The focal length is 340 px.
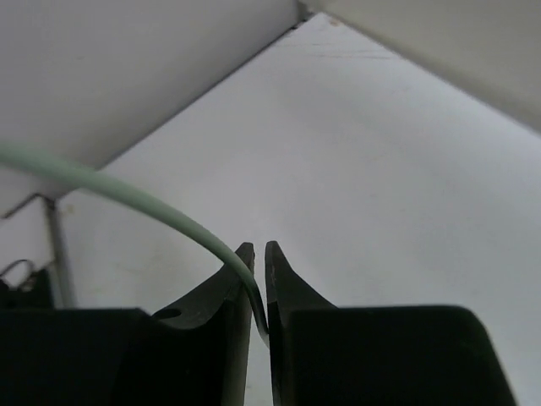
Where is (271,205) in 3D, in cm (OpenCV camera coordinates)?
(-0.1, 0.1, 51.4)

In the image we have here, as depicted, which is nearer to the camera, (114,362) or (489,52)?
(114,362)

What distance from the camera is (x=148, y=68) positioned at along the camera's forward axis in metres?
0.697

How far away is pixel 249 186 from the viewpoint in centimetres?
54.9

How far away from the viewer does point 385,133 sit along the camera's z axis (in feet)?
1.655

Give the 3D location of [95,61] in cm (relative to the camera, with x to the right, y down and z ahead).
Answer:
(-33.9, -27.8, 63.6)

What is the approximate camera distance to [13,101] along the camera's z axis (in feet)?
1.989

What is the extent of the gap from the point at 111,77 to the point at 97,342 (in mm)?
753

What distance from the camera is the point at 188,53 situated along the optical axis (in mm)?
724

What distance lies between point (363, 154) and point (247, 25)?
46.0 cm

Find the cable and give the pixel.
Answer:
(127, 198)

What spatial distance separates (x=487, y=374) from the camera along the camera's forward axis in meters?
0.030

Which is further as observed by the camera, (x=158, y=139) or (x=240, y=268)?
(x=158, y=139)

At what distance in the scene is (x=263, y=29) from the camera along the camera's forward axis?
0.781 meters

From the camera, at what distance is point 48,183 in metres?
0.740

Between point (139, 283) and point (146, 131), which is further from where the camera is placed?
point (146, 131)

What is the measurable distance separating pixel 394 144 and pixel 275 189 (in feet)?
0.625

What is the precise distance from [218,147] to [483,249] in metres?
0.447
